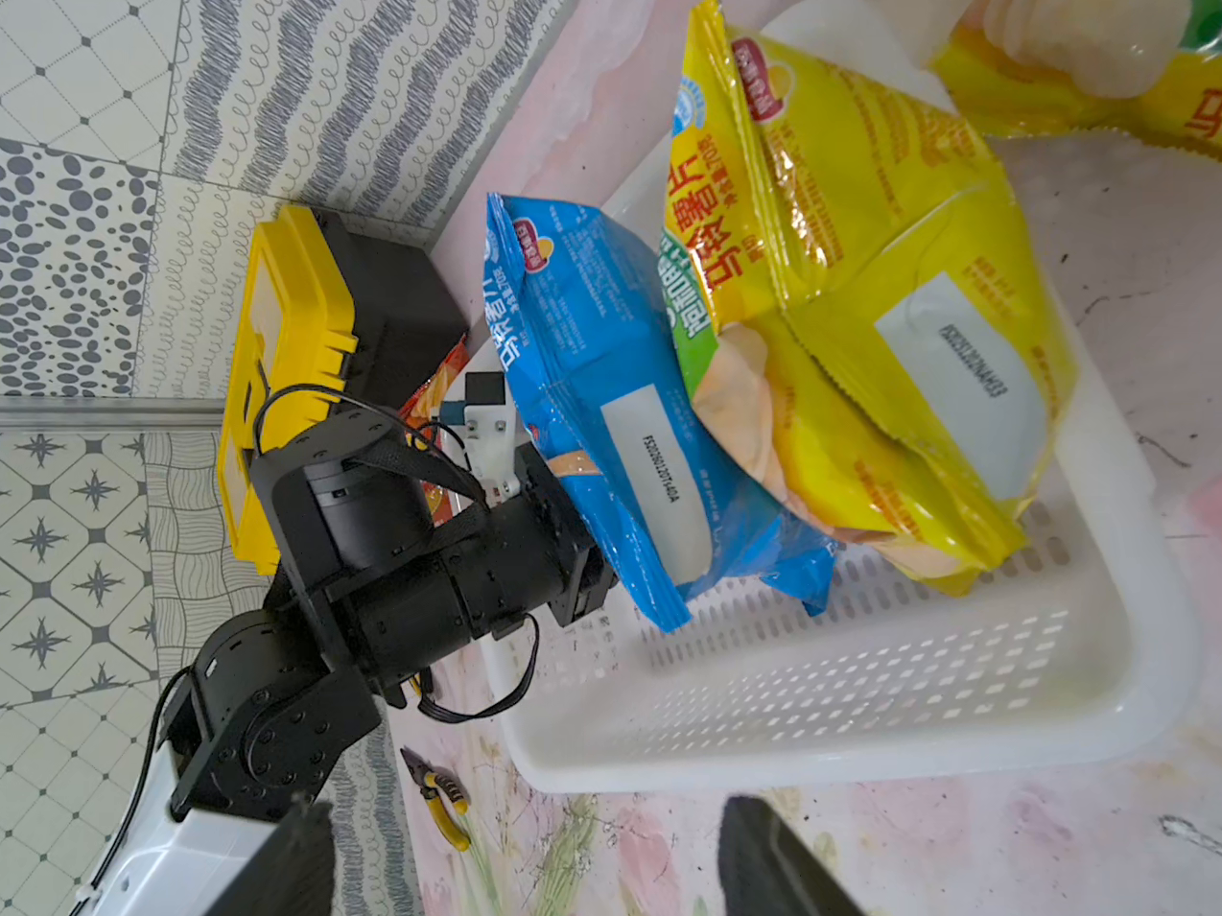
Say someone nudges the yellow glossy chip bag @ x=864, y=319 straight away from the middle of the picture. Would it slide left or right? right
Does the yellow glossy chip bag @ x=864, y=319 lie within pixel columns 0 to width / 2? no
